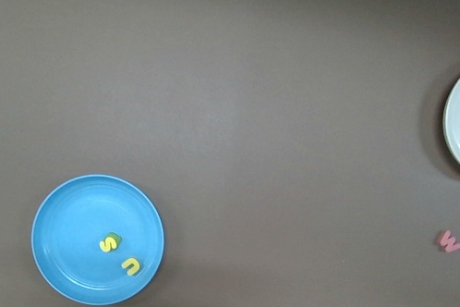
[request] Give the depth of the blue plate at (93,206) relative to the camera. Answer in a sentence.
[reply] From the viewpoint of this photo, the blue plate at (93,206) is 55.2 centimeters away.
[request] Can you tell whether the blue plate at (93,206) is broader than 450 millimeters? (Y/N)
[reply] N
